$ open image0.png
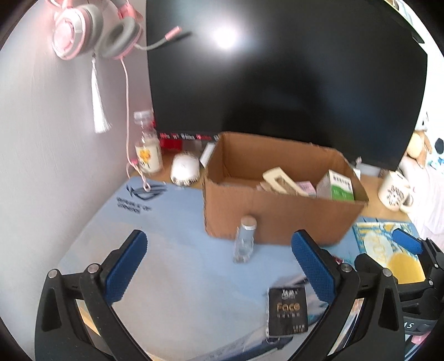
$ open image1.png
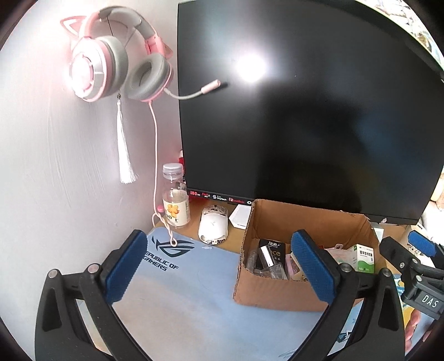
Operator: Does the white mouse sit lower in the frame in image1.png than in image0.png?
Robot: Yes
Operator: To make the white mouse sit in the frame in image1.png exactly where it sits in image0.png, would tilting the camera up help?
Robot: No
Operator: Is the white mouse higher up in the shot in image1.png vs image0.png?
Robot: No
